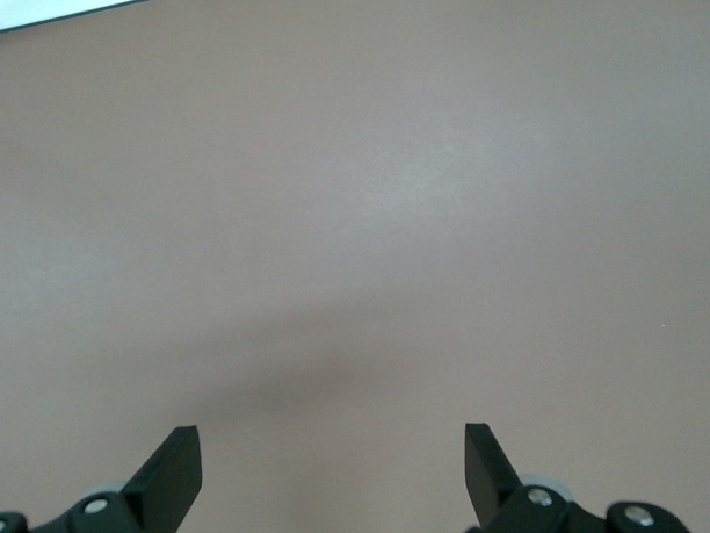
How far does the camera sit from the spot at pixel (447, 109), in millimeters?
603

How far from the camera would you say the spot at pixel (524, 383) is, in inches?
24.4

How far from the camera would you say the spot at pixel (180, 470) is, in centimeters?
13.3

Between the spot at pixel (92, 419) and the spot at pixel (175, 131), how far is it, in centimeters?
42.6

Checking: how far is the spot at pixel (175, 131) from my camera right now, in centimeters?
61.8

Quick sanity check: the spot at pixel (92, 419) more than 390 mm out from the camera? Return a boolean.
True

